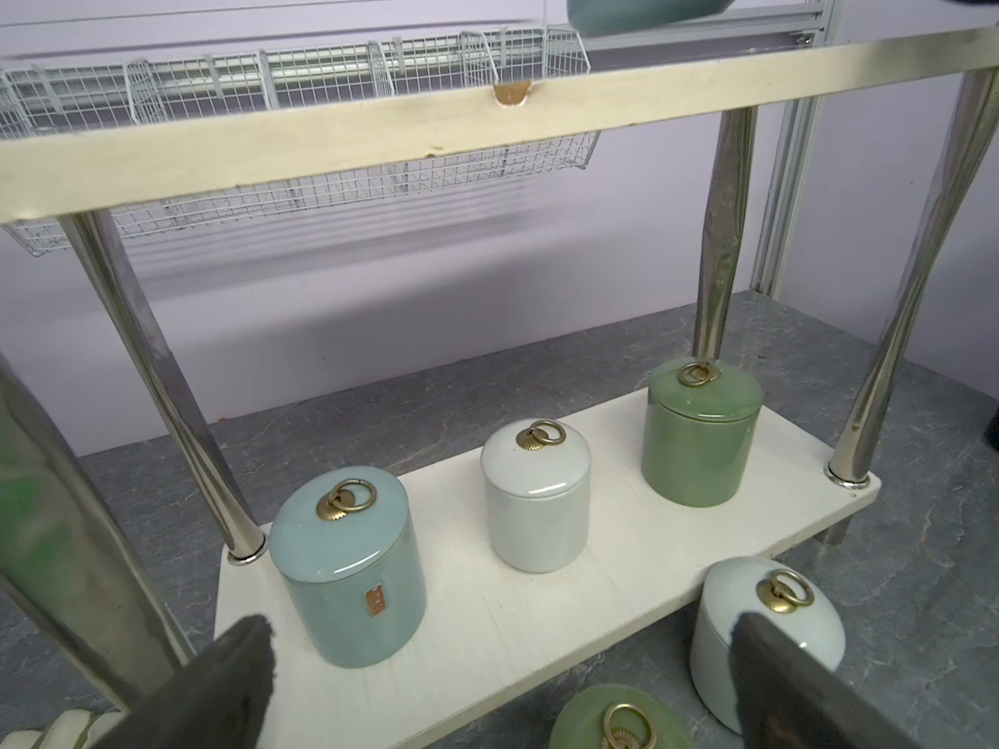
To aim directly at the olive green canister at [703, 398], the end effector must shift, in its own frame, down.
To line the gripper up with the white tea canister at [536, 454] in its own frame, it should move 0.03 m right and 0.09 m down.
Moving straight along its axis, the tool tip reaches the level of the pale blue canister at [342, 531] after 0.13 m.
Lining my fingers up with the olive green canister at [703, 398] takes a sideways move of 0.15 m right.
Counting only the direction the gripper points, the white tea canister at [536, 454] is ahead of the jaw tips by 0.19 m.
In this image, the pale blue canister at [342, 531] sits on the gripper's left.
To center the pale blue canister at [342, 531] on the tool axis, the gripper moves 0.08 m left and 0.10 m down.
